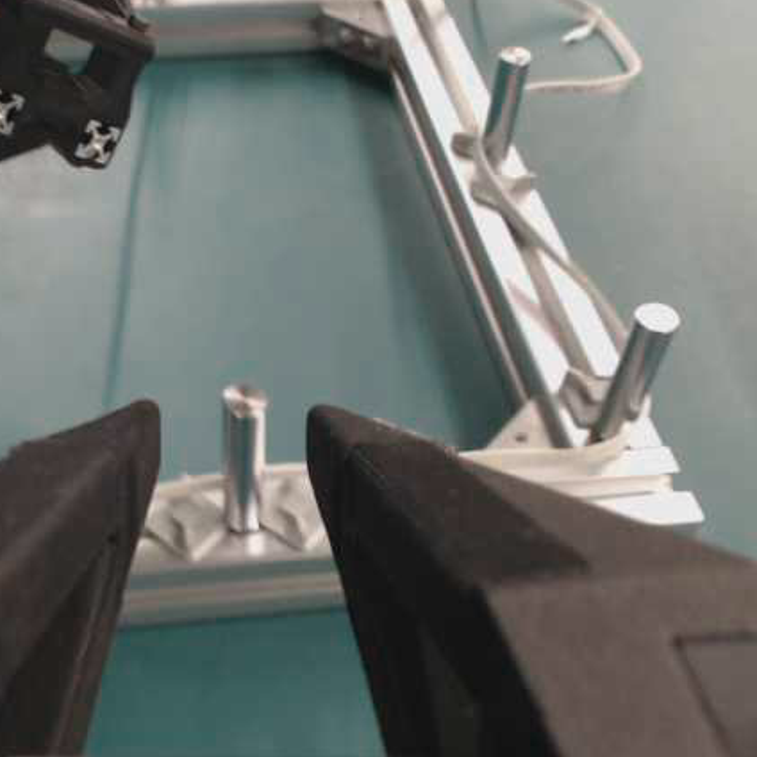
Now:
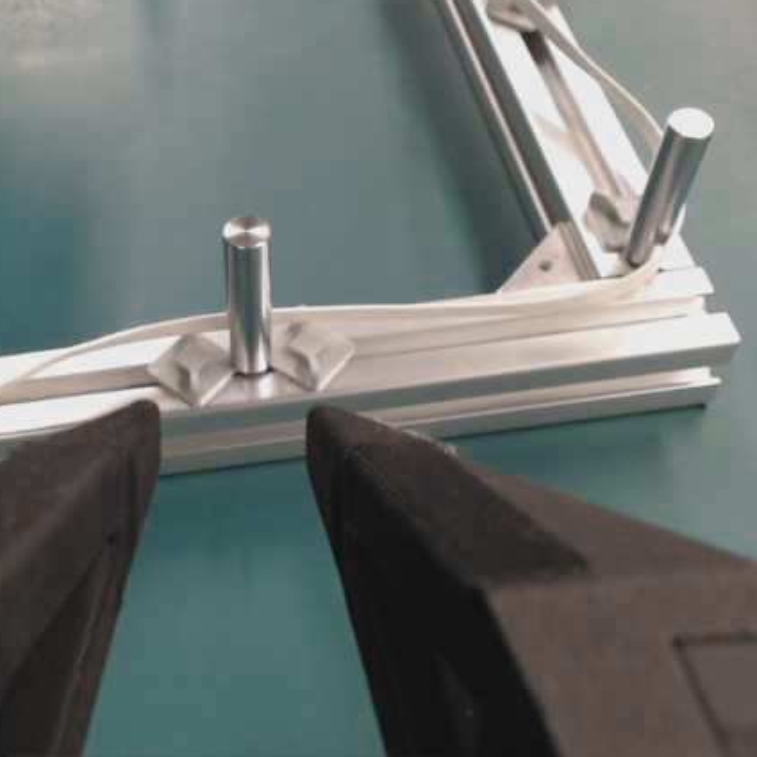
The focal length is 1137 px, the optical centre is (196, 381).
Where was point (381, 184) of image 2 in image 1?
[368, 349]
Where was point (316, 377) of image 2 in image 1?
[304, 536]
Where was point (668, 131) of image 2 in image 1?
[636, 323]
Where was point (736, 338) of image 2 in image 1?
[700, 517]
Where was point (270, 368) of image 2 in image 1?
[261, 526]
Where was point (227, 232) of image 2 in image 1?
[227, 395]
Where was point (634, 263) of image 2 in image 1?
[605, 437]
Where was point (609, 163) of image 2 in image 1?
[583, 345]
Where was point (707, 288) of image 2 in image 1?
[673, 467]
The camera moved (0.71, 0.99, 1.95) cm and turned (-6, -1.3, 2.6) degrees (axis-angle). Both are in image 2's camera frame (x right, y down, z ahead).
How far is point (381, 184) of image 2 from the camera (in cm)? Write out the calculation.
Same point in image 1: (368, 349)
Lens distortion: small
Without the rotation = (368, 349) rotated by (6, 1.3, -2.6) degrees = (392, 220)
Disparity in y = 220 − 184 = 36 px
Pixels from centre = 220 − 381 = -161 px
Depth = (focal length × move down − pixels from centre × move ahead) ÷ disparity = (1137 × 0.99 − (-161) × 1.95) ÷ 36 = (1125.63 − (-313.95)) ÷ 36 = 1439.58 ÷ 36 = 40.0 cm
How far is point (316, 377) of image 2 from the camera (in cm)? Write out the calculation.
Same point in image 1: (304, 536)
Lens distortion: small
Without the rotation = (304, 536) rotated by (6, 1.3, -2.6) degrees = (333, 411)
Disparity in y = 411 − 377 = 34 px
Pixels from centre = 411 − 381 = 30 px
Depth = (focal length × move down − pixels from centre × move ahead) ÷ disparity = (1137 × 0.99 − 30 × 1.95) ÷ 34 = (1125.63 − 58.5) ÷ 34 = 1067.13 ÷ 34 = 31.4 cm
